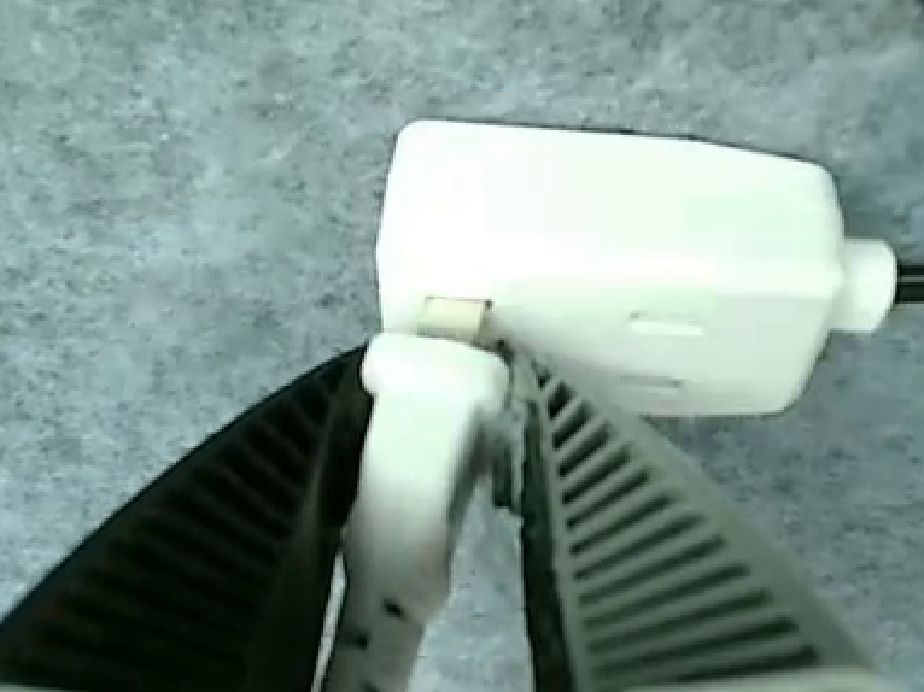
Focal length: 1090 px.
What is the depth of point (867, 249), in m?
0.120
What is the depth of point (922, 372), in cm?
14.6
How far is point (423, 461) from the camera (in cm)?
11.4
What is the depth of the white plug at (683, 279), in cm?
12.0
